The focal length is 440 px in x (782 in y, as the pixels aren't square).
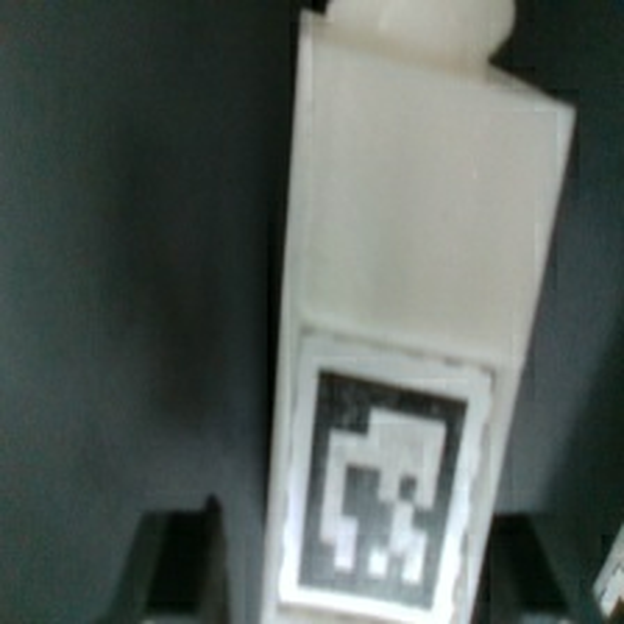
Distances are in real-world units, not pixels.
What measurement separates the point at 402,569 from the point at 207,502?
4.6cm

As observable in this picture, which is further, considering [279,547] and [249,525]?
[249,525]

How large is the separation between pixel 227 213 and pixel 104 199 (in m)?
0.022

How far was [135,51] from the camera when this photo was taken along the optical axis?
7.4 cm

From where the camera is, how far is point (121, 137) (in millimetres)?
77

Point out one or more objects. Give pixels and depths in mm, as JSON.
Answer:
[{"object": "leg", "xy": [405, 307], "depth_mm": 54}]

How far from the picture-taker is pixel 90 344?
8.6 centimetres

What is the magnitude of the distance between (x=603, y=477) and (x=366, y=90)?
0.084 meters

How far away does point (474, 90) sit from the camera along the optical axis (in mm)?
48

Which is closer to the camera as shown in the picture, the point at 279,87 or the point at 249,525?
the point at 279,87

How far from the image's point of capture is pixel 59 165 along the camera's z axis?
7.8 centimetres

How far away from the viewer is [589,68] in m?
0.078

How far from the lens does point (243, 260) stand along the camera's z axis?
0.273ft

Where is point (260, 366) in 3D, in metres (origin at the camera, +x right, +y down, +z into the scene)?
(-0.011, 0.007, 0.088)

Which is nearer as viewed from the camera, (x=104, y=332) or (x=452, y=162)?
(x=452, y=162)

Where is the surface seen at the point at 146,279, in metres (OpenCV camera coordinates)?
(-0.032, -0.003, 0.083)

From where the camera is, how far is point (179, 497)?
95 millimetres
